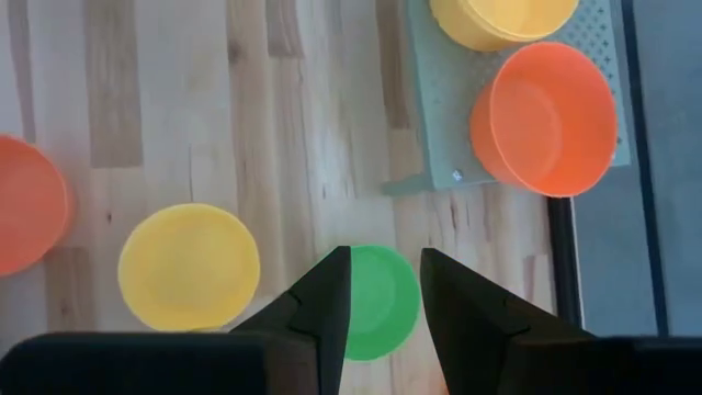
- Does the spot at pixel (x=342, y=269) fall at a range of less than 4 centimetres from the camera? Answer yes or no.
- No
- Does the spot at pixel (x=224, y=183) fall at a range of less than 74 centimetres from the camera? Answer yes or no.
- Yes
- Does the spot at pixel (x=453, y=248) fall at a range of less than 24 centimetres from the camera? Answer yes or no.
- No
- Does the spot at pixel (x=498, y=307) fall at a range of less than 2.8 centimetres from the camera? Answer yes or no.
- No
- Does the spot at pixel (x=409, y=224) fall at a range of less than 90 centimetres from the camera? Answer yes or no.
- Yes
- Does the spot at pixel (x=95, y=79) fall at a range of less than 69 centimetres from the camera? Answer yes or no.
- Yes
